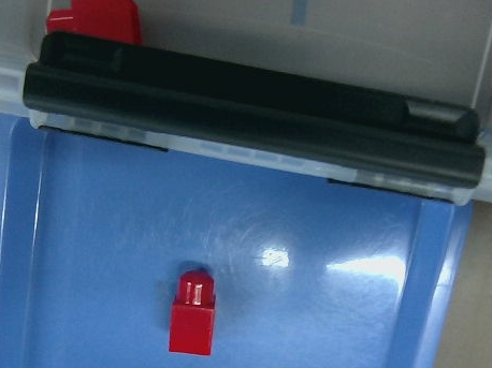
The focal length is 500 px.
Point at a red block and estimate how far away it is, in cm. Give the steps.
Position in the image: (191, 322)
Endpoints: (189, 354), (196, 270)
Apparent size = sqrt((196 - 189)^2 + (354 - 270)^2) = 84 px
Actual size: about 6.0 cm
Distance from the camera = focal length * actual size / apparent size = 500 * 6.0 / 84 = 35.7 cm
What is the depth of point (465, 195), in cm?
20.2
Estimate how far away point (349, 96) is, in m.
0.197
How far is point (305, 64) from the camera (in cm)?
35.2
